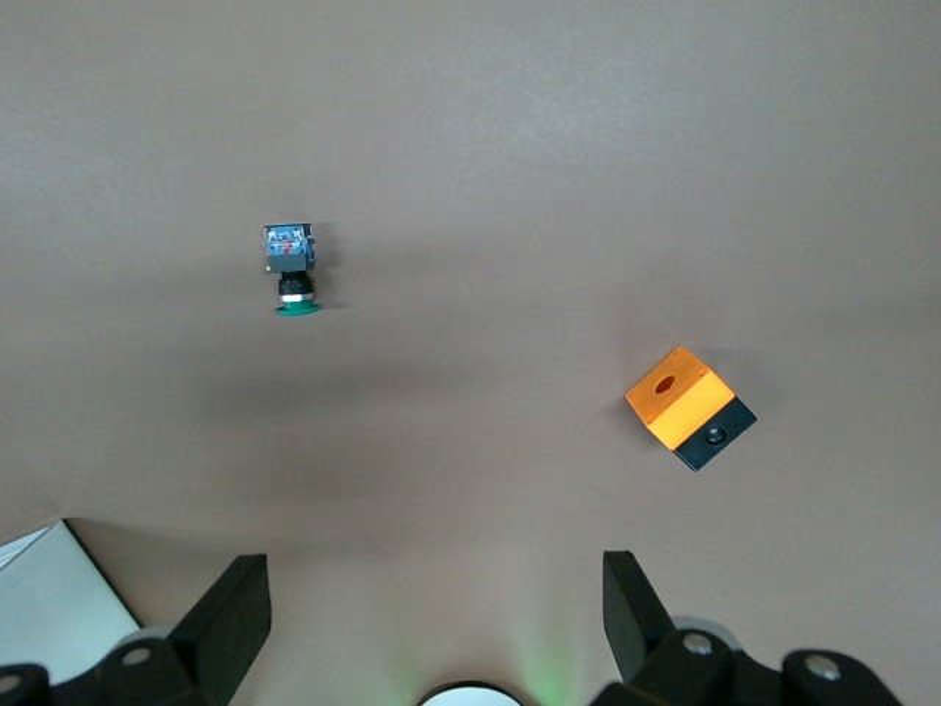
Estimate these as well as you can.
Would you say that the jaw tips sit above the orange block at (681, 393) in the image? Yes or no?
No
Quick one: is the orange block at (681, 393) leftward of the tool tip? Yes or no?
No
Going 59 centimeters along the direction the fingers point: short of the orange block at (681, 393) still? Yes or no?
No
